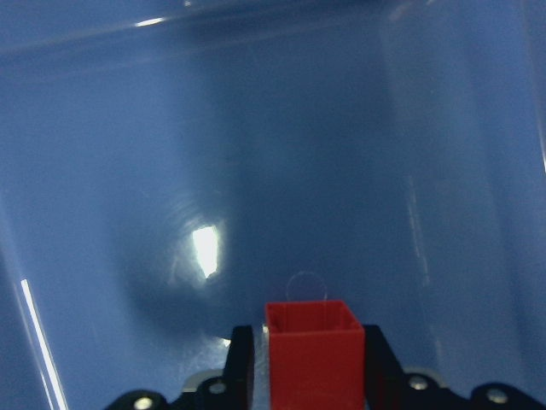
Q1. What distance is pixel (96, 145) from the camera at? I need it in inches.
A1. It's roughly 5.9 inches from the lens.

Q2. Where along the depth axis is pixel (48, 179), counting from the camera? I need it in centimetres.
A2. 15.0 centimetres or so.

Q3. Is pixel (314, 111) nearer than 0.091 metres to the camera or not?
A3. no

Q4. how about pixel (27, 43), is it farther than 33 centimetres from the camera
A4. no

